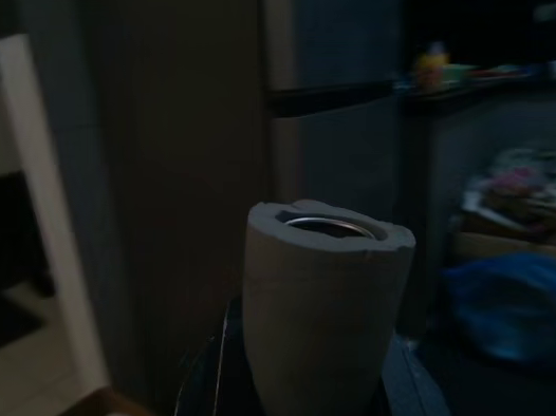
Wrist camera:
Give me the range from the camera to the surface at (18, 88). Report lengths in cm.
86.8 cm.

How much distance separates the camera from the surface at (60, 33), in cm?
It's 87.4 cm away.

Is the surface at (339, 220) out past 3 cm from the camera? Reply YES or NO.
YES.

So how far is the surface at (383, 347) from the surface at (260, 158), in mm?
Around 642 mm.

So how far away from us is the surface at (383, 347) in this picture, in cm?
About 6.7 cm from the camera.

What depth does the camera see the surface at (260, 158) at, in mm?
Roughly 699 mm from the viewpoint.

